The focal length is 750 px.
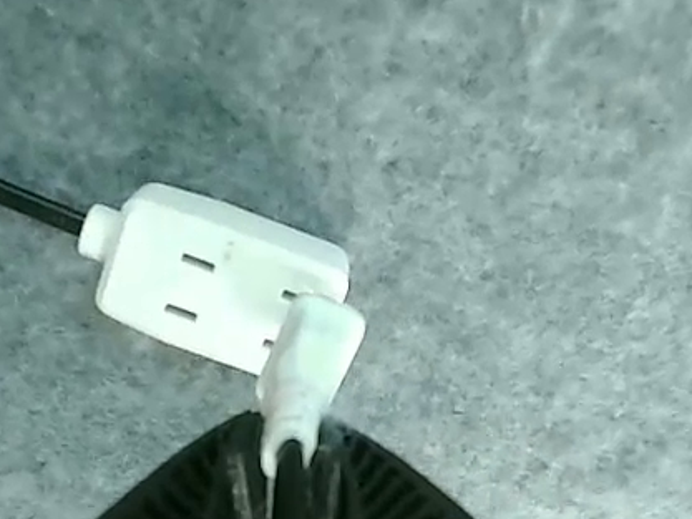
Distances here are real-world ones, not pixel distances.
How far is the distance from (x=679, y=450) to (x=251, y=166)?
0.13 metres

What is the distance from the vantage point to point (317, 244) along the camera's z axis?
0.539ft

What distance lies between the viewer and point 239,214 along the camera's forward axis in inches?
6.37

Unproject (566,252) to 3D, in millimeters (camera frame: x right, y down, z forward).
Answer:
(50, -1, 171)

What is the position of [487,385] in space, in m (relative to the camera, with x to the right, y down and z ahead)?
(0.035, 0.031, 0.183)

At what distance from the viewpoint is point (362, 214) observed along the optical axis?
0.17 m

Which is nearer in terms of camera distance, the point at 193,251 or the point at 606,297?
the point at 193,251

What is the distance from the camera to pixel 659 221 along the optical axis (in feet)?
0.55

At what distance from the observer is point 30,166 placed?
164mm

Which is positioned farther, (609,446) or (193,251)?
(609,446)

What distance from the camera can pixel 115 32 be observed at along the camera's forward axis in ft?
0.51

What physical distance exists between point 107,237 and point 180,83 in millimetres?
36

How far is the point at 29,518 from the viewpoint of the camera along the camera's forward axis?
19.7cm

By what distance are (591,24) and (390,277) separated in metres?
0.07

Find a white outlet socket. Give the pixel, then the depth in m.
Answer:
[219,282], 0.154 m

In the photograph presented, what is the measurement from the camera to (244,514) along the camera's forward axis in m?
0.11

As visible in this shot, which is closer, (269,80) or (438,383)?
(269,80)

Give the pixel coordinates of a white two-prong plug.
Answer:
[314,352]
